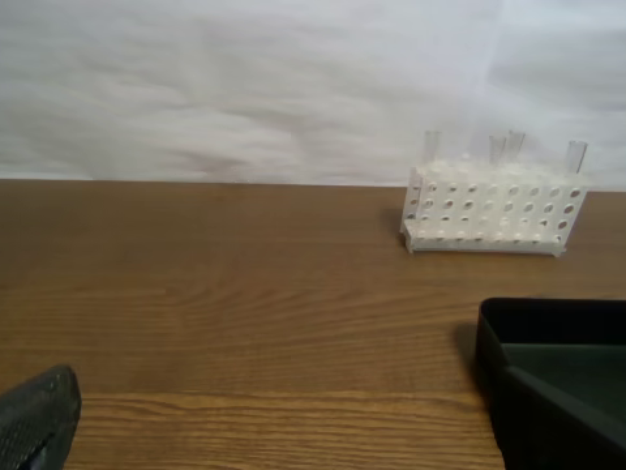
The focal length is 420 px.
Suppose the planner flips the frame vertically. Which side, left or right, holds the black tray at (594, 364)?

Right.

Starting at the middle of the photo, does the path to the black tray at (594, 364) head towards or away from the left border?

Away from.

